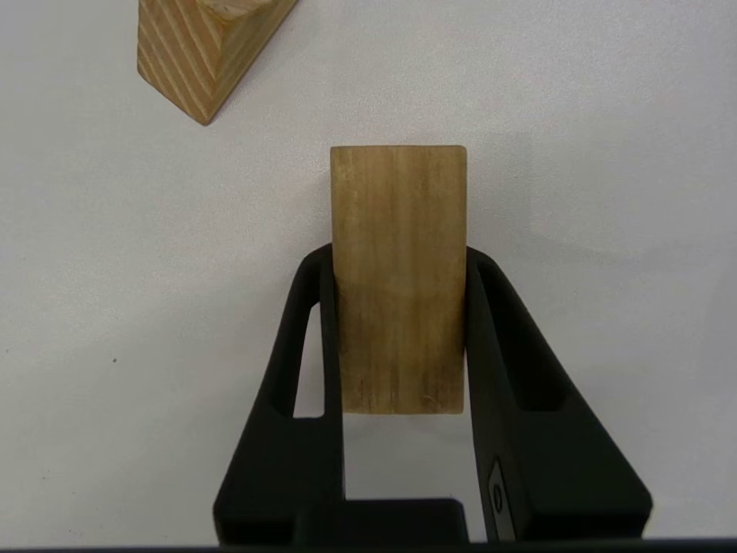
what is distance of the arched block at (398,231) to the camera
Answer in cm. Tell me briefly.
10.5 centimetres or so.
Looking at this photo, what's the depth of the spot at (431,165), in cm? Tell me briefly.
10.2 centimetres, roughly.
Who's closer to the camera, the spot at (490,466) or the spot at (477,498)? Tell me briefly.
The spot at (490,466).
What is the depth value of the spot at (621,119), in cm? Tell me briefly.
12.8 centimetres, roughly.
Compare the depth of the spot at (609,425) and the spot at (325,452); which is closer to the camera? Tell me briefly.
Pretty sure it's the spot at (325,452).
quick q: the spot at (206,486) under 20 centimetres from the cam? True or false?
true
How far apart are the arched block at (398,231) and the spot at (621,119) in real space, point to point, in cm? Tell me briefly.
About 7.1 centimetres apart.
